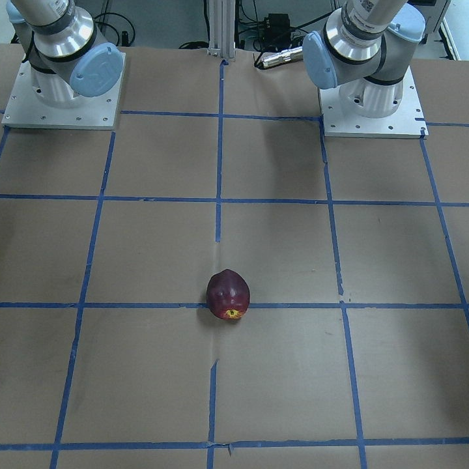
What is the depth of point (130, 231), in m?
0.924
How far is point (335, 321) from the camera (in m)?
0.848
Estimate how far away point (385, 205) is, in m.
0.986
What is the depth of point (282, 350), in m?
0.815
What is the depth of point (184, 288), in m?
0.866
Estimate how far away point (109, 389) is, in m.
0.770
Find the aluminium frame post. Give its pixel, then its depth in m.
(222, 13), 1.090 m
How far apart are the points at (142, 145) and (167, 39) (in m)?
1.469
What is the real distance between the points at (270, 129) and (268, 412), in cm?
63.8
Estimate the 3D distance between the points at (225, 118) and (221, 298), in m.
0.496
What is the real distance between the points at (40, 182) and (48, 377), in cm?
42.6
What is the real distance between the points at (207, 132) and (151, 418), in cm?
63.0
